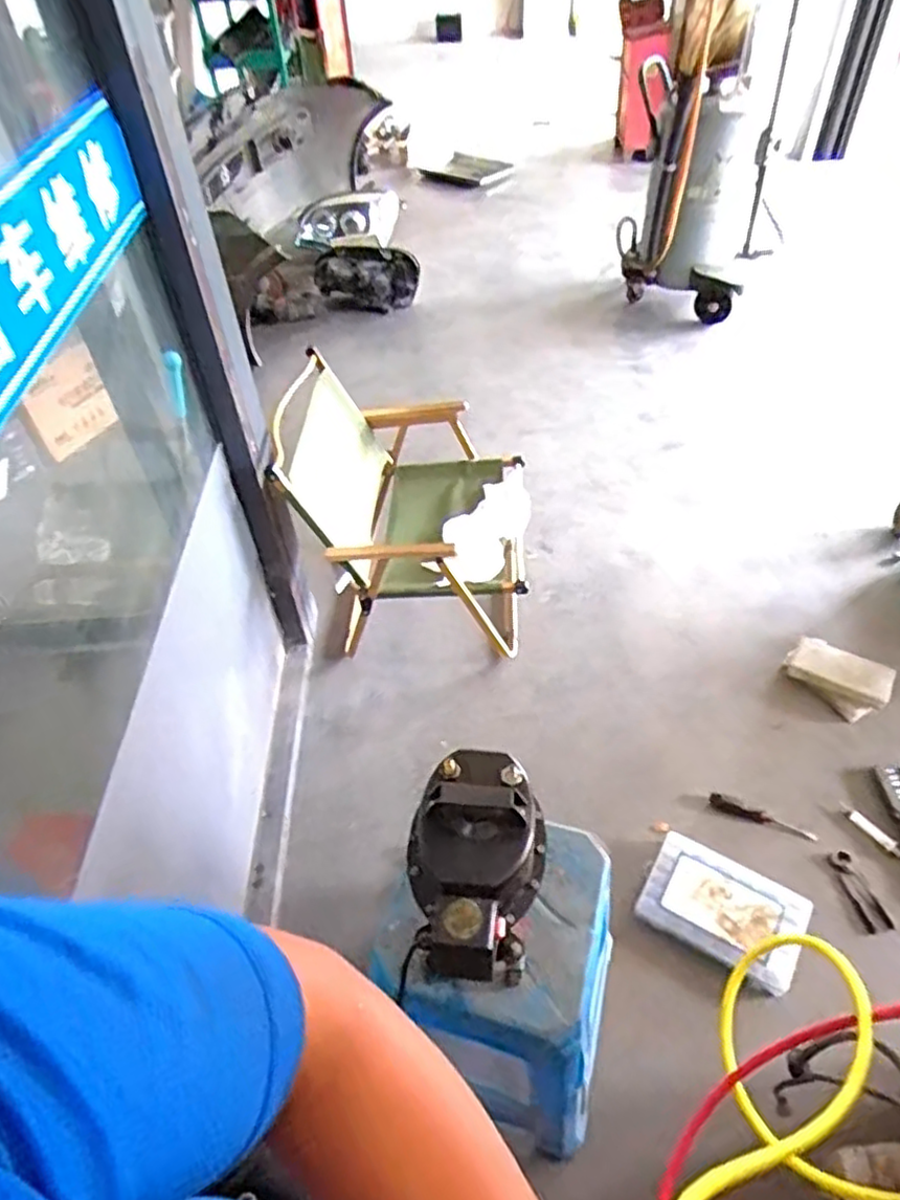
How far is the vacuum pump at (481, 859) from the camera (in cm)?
82.3
